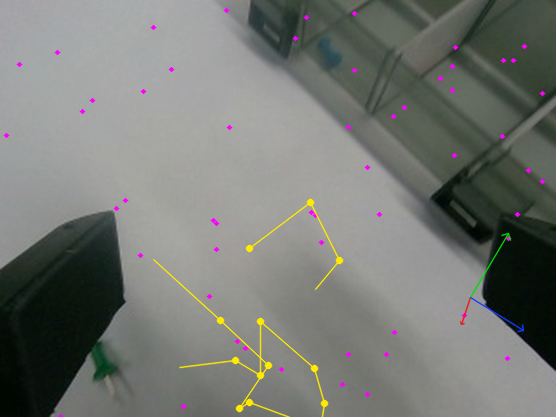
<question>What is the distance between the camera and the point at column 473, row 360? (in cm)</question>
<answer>14.3</answer>
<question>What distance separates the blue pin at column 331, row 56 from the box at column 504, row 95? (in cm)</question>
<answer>8.4</answer>
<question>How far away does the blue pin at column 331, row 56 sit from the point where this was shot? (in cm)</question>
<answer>16.5</answer>
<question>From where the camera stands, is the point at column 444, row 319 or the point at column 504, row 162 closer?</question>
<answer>point at column 504, row 162</answer>
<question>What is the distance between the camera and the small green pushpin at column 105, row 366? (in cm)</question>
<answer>13.7</answer>
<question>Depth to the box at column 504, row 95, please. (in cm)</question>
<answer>17.7</answer>
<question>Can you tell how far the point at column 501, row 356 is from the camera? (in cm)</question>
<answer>14.4</answer>
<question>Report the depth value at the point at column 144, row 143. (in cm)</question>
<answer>16.8</answer>
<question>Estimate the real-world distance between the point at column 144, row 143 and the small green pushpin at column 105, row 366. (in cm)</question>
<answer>9.3</answer>
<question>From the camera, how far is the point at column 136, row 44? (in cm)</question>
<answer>18.5</answer>
